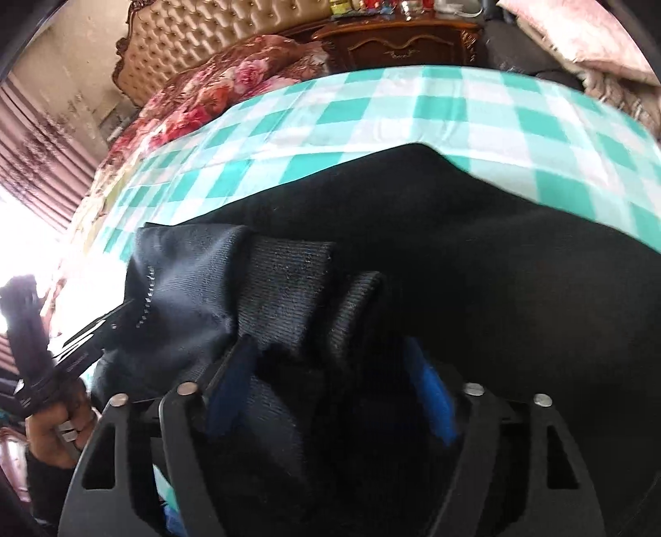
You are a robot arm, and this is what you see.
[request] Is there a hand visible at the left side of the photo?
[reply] Yes, part of a hand can be seen at the lower left.
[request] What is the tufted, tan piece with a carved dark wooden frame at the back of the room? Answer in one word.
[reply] Headboard
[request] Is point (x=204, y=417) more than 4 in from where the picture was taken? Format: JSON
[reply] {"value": false}
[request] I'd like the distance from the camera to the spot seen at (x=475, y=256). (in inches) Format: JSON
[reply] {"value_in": 4.6}
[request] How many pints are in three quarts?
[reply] There are six pints in three quarts.
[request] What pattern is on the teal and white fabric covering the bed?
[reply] It has a checked pattern of teal and white squares.
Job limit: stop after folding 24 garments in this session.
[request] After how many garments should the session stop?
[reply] 24 garments
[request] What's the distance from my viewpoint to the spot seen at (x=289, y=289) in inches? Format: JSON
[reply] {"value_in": 4.5}
